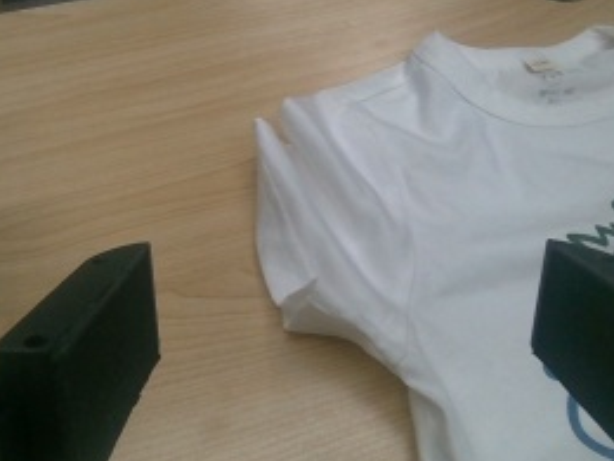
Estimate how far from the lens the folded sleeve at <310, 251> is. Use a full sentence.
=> The distance from the camera to the folded sleeve at <310, 251> is 223 mm.
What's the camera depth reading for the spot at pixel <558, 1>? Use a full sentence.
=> The camera sees the spot at pixel <558, 1> at a depth of 364 mm.
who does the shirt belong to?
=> the photo doesn't show who owns it, so i can't tell.
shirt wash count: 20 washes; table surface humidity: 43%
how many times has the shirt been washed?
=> 20 washes
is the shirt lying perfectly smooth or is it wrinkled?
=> it's a bit wrinkled, especially around the sleeve.
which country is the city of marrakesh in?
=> marrakesh is in morocco.
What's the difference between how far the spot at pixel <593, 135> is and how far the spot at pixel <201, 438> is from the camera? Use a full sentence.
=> In this image, the spot at pixel <593, 135> is behind the spot at pixel <201, 438> by roughly 105 mm.
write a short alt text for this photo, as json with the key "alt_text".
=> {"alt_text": "a white t-shirt on a light wood-grain surface, seen between two dark gripper fingers"}
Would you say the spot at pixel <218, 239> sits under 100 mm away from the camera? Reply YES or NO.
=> NO
